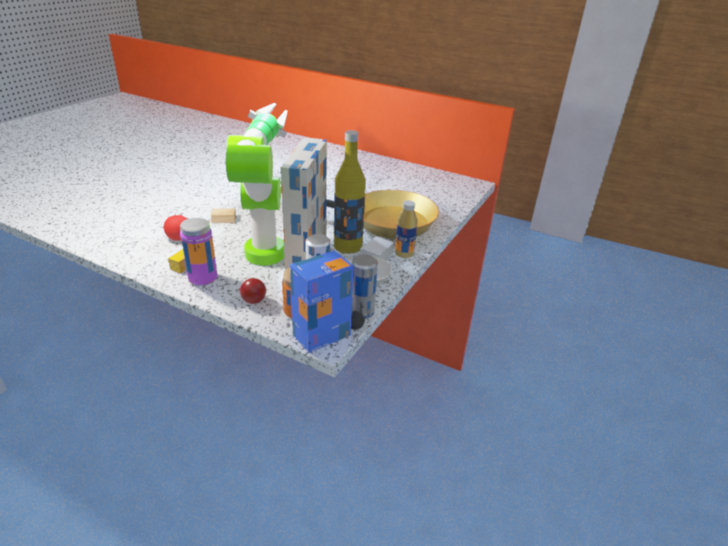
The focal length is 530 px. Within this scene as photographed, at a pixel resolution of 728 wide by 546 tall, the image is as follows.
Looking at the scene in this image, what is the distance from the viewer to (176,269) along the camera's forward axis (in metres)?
1.224

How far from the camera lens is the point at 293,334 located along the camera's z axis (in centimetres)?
105.7

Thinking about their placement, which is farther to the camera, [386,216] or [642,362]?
[642,362]

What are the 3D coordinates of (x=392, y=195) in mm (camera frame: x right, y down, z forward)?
(85, -230, 1557)

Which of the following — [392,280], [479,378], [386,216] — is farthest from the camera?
[479,378]

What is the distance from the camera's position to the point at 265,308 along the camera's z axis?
113.2cm

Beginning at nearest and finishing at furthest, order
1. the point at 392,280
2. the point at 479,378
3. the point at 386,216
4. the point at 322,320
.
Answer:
1. the point at 322,320
2. the point at 392,280
3. the point at 386,216
4. the point at 479,378

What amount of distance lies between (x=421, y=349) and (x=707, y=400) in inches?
46.03

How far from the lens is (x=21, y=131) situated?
194.2cm

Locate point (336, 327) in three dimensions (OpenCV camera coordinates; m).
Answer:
(-0.054, 0.106, 1.030)

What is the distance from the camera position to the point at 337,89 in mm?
1866

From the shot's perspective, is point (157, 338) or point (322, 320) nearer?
point (322, 320)

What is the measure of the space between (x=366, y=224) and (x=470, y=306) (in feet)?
2.590

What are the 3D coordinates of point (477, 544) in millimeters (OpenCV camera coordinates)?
(344, 824, 1595)

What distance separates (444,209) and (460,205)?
62 mm

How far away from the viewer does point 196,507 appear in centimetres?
165.4

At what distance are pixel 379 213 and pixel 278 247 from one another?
0.366m

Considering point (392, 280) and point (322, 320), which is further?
point (392, 280)

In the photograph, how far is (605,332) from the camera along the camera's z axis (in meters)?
2.473

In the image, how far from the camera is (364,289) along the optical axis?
106.7cm

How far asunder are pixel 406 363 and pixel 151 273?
4.196 ft

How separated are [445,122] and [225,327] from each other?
103.4 cm

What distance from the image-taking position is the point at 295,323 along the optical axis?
1.032 m
